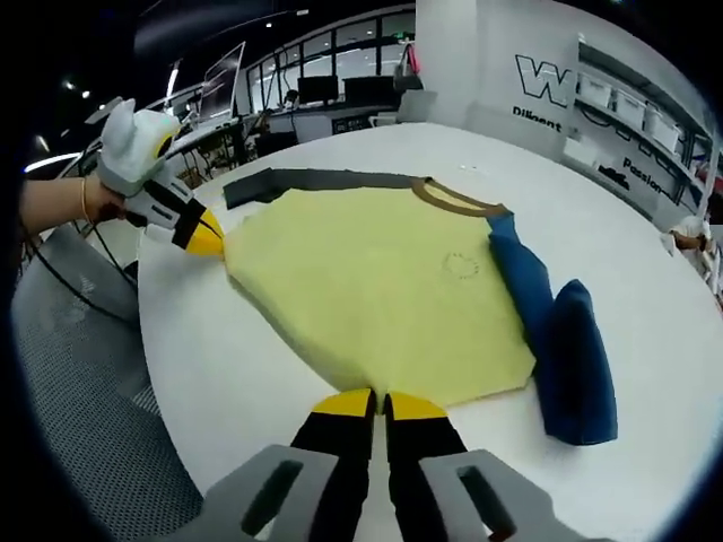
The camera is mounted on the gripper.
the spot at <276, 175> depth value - 15 inches
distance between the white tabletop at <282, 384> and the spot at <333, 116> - 89 inches
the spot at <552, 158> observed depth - 57 inches
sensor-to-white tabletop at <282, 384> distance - 5 inches
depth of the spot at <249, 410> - 5 inches
